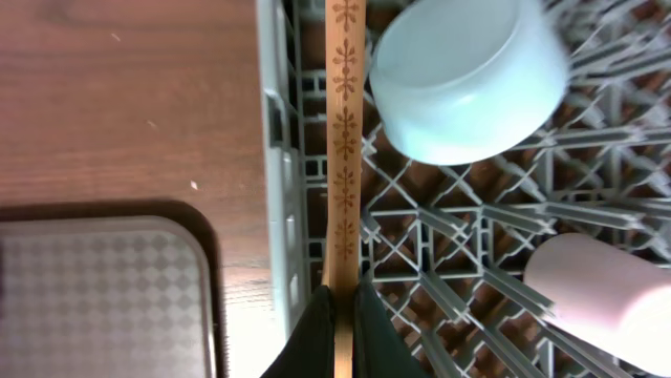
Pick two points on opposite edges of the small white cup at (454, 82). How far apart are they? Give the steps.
Actual size ~ 10.9 cm
Endpoints: (371, 82), (566, 82)
Apparent size = 566 - 371 = 195 px
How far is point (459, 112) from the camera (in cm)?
17.9
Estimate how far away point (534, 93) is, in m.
0.176
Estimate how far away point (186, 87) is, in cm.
28.8
